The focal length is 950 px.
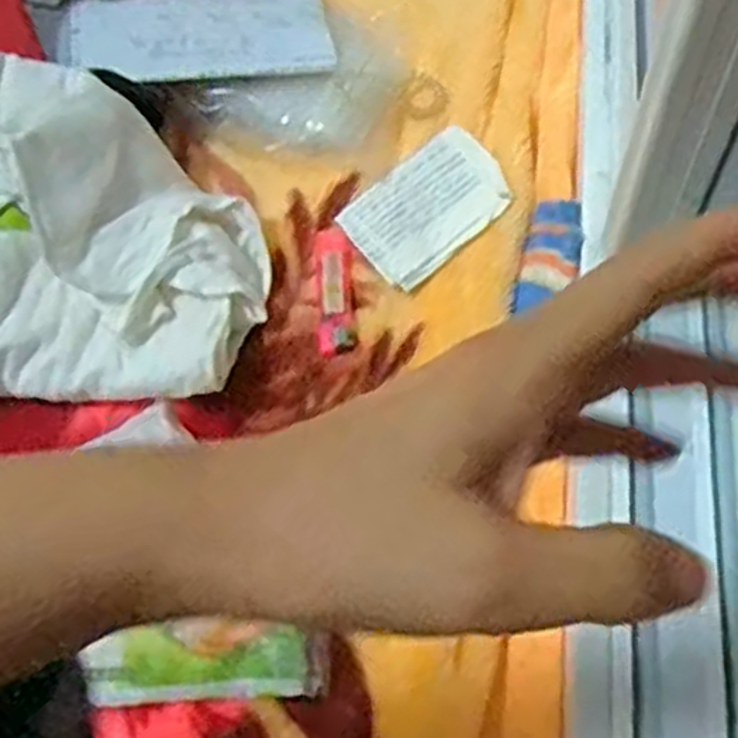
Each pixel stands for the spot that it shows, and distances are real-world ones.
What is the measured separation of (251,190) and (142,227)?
81 millimetres

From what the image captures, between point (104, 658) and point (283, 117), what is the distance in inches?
12.79

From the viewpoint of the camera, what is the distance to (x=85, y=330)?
553mm

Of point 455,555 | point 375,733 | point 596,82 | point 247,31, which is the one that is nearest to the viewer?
point 455,555

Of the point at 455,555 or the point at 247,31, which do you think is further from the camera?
the point at 247,31

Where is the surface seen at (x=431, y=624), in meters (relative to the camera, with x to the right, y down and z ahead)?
(0.013, 0.050, 0.203)

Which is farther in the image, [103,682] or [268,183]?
[268,183]

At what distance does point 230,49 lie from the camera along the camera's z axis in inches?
24.23

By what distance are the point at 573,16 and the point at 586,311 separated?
46.6cm

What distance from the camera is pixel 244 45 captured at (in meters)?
0.620

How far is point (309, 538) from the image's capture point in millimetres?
213

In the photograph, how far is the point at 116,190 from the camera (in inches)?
21.71

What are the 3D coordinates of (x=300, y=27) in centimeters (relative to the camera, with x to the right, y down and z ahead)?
(-4.9, -24.0, 64.2)

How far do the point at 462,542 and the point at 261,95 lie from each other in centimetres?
47.0

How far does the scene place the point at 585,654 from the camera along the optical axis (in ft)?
1.500

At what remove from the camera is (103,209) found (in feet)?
1.802

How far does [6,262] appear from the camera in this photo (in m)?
0.549

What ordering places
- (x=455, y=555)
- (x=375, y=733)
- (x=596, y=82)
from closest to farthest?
(x=455, y=555), (x=375, y=733), (x=596, y=82)

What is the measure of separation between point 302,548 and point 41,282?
38.9 cm

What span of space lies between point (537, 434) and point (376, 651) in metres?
0.310

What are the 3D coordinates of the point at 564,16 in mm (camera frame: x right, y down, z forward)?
(134, -243, 615)

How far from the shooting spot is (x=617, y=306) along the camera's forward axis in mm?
216
